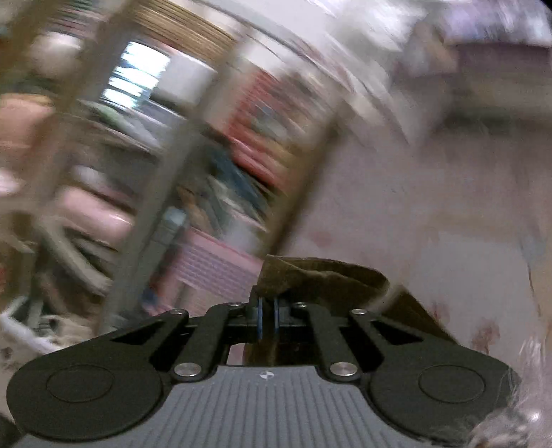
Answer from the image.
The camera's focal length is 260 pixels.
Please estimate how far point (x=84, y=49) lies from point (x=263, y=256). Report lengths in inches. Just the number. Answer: 25.4
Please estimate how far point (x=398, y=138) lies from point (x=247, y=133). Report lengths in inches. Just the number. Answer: 15.2
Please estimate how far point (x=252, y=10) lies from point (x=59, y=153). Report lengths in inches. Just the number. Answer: 21.1
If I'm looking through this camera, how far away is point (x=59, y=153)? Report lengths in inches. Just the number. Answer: 16.3
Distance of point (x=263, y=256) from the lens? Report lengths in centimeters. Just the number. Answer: 59.0
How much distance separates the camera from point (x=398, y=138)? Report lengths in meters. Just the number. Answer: 0.399
